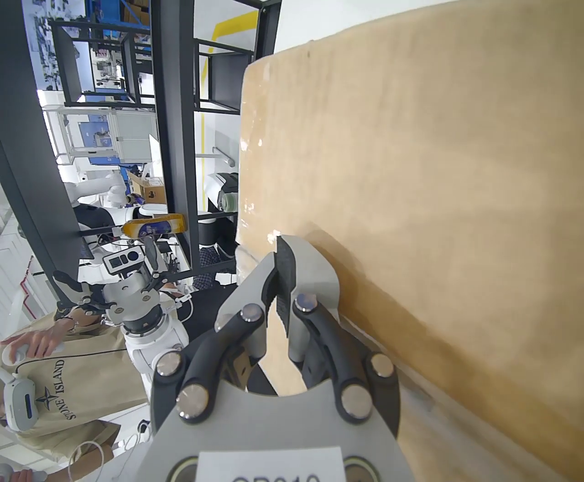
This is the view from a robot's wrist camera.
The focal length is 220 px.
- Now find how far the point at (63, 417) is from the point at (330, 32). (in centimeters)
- About 112.5 cm.
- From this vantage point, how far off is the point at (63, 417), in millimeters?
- 597 mm or so.
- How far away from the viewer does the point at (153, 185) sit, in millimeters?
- Estimated at 1330 mm.
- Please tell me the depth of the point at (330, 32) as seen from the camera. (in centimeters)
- It's roughly 25.7 cm from the lens.
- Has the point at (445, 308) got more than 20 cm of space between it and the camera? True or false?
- False.
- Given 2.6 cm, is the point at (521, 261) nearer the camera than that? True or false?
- False.
